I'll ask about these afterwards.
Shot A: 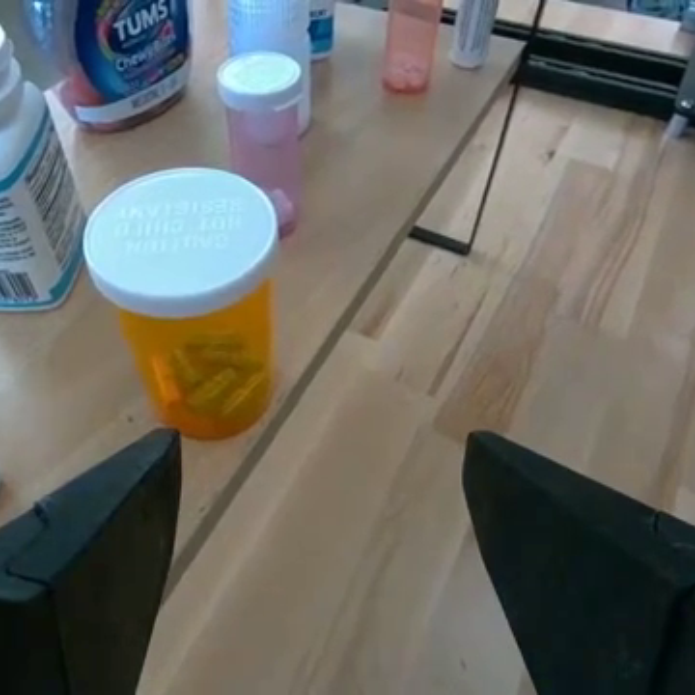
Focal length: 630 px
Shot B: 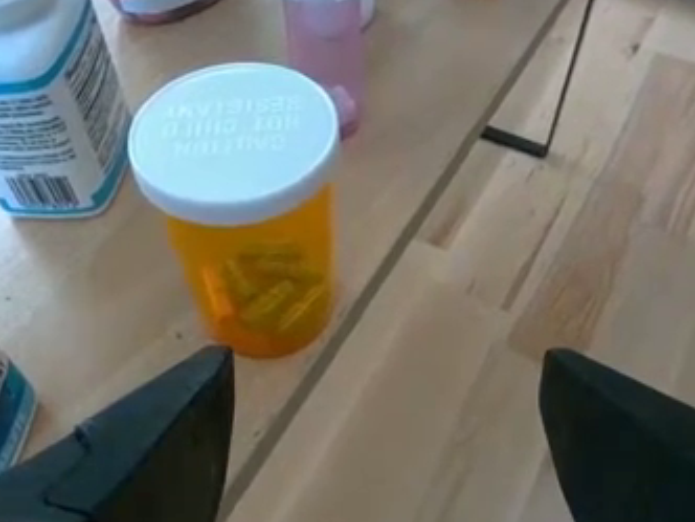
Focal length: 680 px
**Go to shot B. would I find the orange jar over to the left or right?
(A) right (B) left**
B

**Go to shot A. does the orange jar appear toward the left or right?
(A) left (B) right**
A

